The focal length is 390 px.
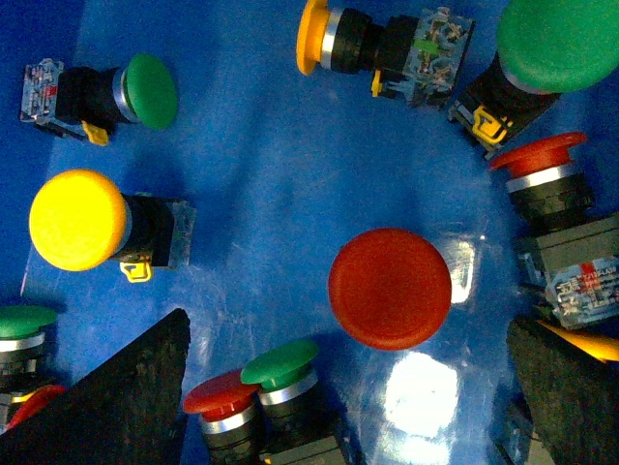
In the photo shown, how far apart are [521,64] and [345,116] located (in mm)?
97

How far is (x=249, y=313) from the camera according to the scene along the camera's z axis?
0.663 feet

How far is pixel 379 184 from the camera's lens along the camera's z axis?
0.648 feet

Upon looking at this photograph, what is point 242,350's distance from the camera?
20.1cm

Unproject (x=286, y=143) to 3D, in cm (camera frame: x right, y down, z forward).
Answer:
(-1.1, -5.1, 20.8)

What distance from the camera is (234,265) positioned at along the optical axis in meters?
0.206

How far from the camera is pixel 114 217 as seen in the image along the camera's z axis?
0.471ft

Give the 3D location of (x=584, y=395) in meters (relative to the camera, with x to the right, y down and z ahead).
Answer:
(0.054, 0.031, 0.075)

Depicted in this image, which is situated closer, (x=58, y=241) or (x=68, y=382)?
(x=58, y=241)

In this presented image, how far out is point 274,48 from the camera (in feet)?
0.703

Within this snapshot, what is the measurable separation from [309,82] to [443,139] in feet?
0.255

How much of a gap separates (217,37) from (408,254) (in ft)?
0.585

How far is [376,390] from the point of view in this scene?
0.187 meters

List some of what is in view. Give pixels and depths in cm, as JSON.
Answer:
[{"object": "red button", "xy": [390, 288], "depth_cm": 11.9}, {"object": "yellow button", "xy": [75, 219], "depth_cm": 14.3}]

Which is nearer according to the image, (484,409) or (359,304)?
(359,304)

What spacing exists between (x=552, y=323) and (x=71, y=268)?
7.68 inches

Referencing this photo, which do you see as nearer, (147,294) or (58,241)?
(58,241)

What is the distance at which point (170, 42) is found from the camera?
0.225 metres
